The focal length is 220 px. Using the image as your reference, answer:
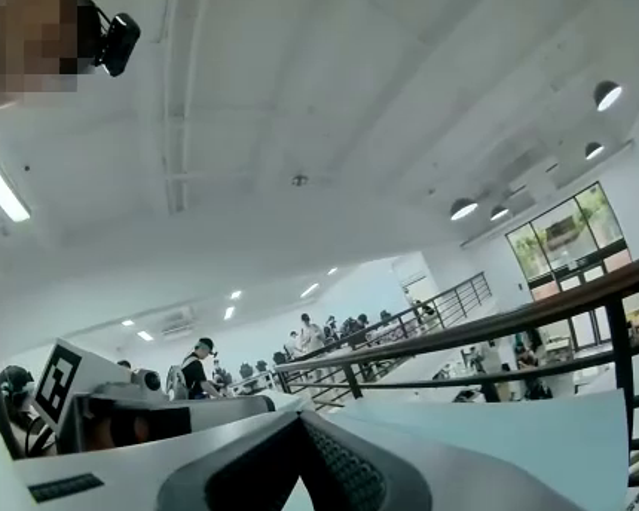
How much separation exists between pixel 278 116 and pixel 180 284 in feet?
7.86

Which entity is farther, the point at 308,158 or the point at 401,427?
the point at 308,158

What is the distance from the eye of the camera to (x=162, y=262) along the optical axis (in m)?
2.50

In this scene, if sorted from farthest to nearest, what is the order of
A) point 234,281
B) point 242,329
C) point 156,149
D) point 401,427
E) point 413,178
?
point 242,329 > point 413,178 > point 234,281 > point 156,149 > point 401,427

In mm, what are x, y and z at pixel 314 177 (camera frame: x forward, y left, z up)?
(3878, 80, 1351)

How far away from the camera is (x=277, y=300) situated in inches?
218.39

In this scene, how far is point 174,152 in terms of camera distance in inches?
81.84

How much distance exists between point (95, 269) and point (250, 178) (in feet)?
8.06

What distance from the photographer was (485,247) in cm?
651.3

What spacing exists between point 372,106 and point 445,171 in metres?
2.75

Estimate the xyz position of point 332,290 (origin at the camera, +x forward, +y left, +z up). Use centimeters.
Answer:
(616.8, -35.7, -95.9)

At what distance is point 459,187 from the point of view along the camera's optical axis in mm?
5404

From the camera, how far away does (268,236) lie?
3.38m

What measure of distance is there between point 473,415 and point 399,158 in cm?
437.5

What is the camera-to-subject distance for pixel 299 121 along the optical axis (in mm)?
2754

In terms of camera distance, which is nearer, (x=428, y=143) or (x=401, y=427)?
(x=401, y=427)

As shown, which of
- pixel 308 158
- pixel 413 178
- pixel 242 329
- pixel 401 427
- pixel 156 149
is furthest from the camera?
pixel 242 329

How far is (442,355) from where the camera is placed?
364.5 cm

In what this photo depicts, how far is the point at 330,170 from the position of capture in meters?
3.88

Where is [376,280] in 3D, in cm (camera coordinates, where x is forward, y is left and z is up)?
(565.5, -146.7, -60.0)

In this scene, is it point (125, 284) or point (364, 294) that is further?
point (364, 294)

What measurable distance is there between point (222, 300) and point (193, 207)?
326.8 centimetres

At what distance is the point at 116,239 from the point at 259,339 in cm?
432.9
